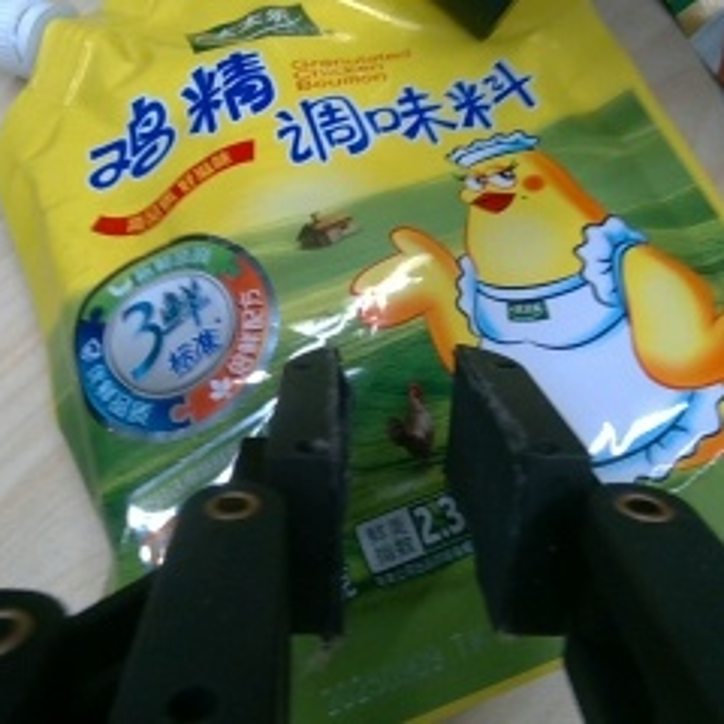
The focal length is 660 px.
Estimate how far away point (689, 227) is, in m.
0.13
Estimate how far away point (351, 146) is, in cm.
13.9
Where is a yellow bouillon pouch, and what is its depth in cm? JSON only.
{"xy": [306, 173], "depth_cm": 13.6}
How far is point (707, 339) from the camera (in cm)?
11.5
